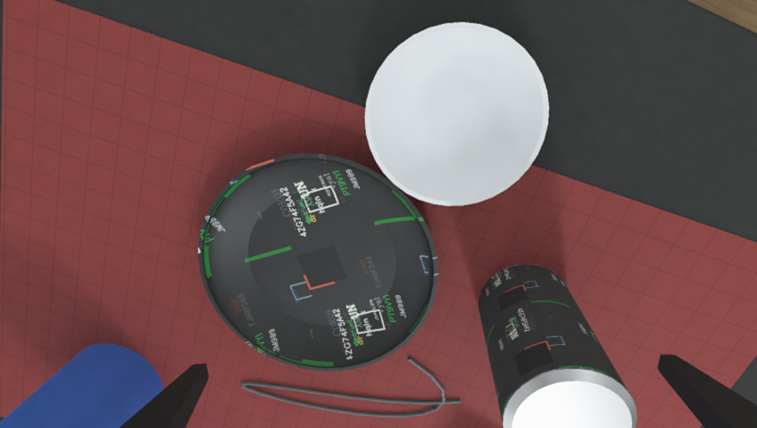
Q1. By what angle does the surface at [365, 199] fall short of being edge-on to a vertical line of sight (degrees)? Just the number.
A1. 68

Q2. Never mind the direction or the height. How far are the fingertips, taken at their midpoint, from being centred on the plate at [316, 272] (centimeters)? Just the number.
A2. 11.8

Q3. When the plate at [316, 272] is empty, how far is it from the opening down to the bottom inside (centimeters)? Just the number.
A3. 1.7

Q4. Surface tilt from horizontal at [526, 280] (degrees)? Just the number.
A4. 90

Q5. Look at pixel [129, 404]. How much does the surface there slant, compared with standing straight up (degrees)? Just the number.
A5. 1

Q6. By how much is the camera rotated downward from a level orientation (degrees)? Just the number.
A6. 69

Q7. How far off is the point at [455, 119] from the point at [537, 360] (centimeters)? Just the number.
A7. 15.4

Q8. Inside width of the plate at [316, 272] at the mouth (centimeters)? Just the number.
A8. 16.8

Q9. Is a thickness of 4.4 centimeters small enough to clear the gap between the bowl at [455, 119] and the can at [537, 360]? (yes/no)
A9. yes

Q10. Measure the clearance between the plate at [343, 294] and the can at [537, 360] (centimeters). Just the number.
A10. 3.4

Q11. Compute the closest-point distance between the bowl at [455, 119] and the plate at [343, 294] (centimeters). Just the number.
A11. 0.6

